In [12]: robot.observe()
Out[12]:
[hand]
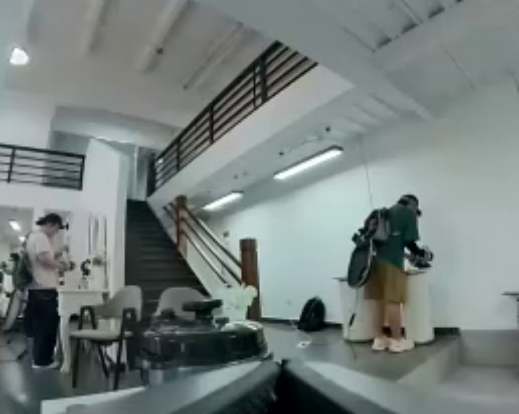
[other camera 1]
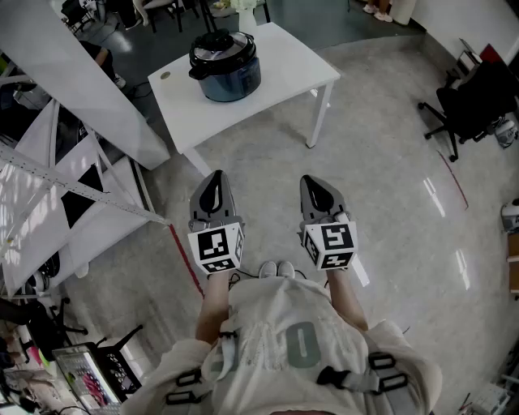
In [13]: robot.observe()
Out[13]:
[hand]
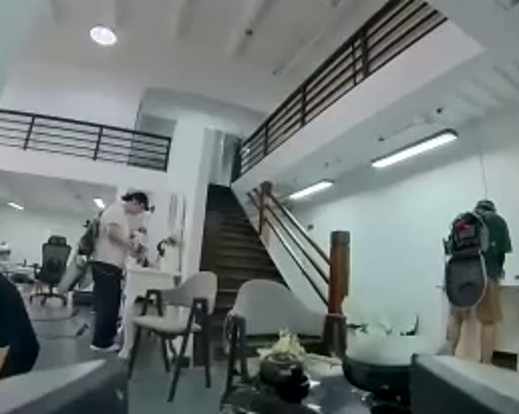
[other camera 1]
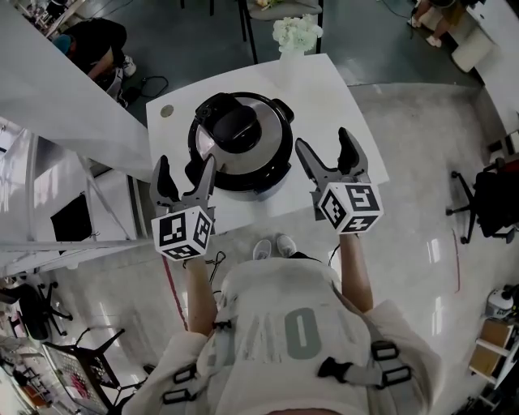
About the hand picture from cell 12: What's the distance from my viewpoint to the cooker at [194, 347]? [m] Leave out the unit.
0.51
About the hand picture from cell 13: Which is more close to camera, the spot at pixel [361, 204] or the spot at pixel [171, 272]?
spot at pixel [171, 272]
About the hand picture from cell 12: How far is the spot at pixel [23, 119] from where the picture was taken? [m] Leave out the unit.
5.14
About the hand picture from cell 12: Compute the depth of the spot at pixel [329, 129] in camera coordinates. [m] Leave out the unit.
3.62
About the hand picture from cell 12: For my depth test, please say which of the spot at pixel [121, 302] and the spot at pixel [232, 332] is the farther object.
spot at pixel [121, 302]
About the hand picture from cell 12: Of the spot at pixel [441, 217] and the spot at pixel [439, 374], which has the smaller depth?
spot at pixel [439, 374]
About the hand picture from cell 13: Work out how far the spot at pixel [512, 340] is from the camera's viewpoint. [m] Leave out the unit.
2.04
